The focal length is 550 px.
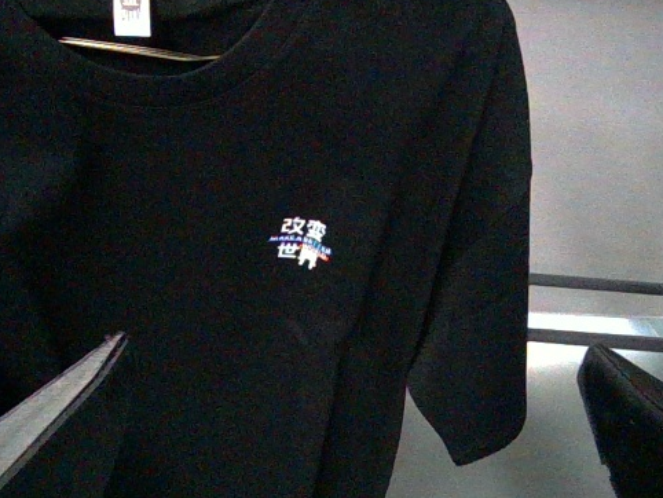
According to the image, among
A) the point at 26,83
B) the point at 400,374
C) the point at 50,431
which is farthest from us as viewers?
the point at 400,374

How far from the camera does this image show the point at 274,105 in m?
0.276

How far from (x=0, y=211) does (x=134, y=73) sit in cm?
9.9

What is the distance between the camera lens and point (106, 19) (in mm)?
260

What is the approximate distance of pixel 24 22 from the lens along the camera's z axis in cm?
24.0

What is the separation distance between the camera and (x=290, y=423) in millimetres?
420

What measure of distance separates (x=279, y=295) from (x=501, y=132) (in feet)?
0.548

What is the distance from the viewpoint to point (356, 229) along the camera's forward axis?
1.085ft

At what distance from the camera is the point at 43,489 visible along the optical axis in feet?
0.231

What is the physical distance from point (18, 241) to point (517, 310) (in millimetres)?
314

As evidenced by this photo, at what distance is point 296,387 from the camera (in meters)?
0.401

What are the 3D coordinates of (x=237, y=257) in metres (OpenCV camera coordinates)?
(-0.058, 0.006, 0.336)

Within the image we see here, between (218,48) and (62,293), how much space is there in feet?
0.570

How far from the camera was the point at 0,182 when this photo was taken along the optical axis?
26.8 cm

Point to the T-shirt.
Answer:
(207, 329)

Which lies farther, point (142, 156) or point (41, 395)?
point (142, 156)

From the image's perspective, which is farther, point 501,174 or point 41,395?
point 501,174

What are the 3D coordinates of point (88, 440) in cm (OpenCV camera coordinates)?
(-3.7, 2.9, 8.1)
